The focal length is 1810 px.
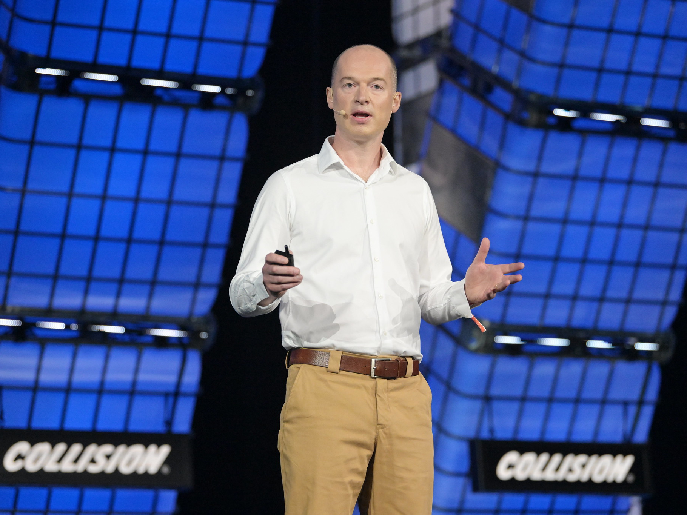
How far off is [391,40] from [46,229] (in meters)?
3.82

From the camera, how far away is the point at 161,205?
18.0 m

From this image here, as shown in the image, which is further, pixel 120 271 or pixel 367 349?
pixel 120 271

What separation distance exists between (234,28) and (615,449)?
20.1 ft

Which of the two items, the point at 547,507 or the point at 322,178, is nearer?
the point at 322,178

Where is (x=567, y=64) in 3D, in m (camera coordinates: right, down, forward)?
(2.21, -1.90, 17.88)

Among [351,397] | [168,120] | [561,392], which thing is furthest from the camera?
[561,392]

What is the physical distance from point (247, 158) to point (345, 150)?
1182 centimetres

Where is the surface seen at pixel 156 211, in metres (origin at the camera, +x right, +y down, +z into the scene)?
(-1.86, -0.46, 18.04)

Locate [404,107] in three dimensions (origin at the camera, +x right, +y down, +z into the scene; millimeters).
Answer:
(657, -1629, 19653)

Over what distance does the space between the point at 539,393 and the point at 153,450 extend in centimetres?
520

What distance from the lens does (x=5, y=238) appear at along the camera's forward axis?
690 inches

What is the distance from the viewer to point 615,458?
1911 centimetres

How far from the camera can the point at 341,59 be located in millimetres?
5817

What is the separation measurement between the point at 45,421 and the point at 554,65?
21.8 ft

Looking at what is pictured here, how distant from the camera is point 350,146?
5.95 m

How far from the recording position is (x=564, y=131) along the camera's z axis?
59.8ft

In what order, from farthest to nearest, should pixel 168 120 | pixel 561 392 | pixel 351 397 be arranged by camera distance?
pixel 561 392, pixel 168 120, pixel 351 397

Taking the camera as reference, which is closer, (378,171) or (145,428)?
(378,171)

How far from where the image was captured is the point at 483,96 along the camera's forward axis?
61.1 ft

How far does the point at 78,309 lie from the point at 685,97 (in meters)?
6.64

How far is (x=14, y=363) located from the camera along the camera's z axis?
61.4 feet

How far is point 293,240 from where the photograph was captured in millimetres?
5810
